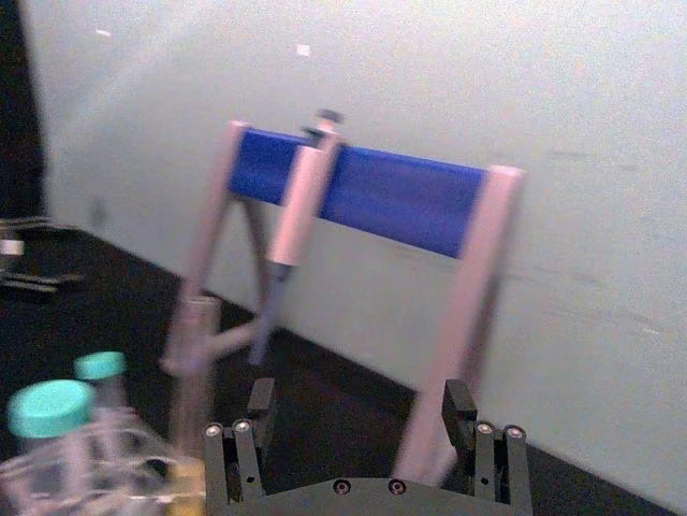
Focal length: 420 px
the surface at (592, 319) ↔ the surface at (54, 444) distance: 41.4 centimetres
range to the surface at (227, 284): 65.4 centimetres
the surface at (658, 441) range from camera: 37.0 centimetres
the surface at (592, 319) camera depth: 38.1 centimetres
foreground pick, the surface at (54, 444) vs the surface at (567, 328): the surface at (54, 444)
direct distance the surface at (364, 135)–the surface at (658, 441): 40.6 centimetres
